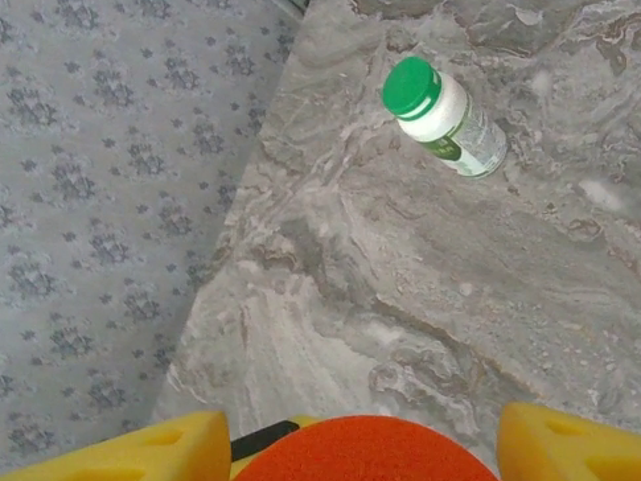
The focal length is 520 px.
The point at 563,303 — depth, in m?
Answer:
0.327
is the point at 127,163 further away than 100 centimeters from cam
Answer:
No
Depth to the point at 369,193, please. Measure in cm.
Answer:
48.8
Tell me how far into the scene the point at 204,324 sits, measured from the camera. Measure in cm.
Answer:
61.3
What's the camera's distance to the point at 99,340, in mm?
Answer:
643
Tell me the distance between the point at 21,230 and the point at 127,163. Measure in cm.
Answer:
13.5
